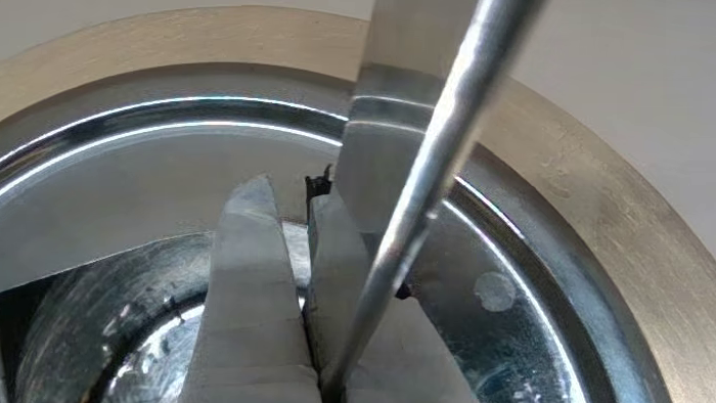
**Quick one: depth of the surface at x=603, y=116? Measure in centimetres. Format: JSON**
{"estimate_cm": 23.7}

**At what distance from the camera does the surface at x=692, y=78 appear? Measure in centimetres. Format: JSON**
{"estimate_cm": 24.5}

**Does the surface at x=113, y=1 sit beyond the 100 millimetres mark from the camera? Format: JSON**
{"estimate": true}

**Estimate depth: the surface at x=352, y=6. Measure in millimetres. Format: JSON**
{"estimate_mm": 244}

